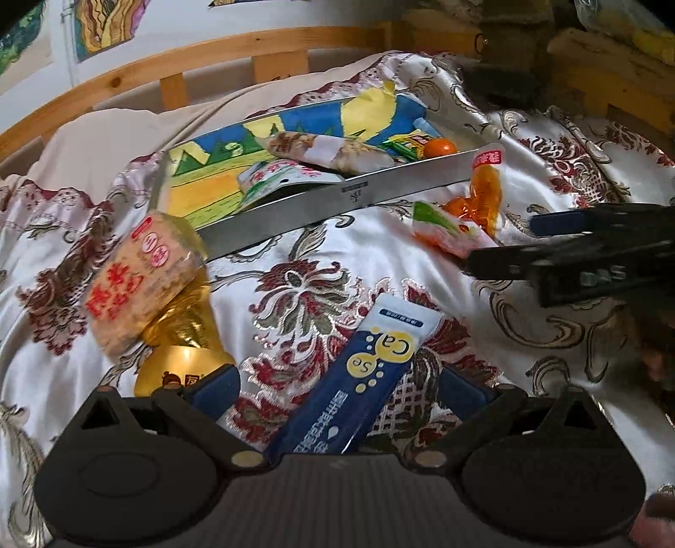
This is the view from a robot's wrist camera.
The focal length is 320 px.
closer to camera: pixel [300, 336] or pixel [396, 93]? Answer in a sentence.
Out of pixel [300, 336] and pixel [396, 93], closest to the camera is pixel [300, 336].
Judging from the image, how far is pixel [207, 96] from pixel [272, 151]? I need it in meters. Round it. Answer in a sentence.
The segment joining pixel [207, 96] and pixel [272, 151] has a length of 0.35m.
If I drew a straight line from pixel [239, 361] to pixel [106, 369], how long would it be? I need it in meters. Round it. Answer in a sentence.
Pixel [239, 361] and pixel [106, 369] are 0.10m apart.
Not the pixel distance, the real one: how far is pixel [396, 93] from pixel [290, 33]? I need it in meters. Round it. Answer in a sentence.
Going straight from pixel [396, 93] to pixel [290, 33] covers 0.27m.
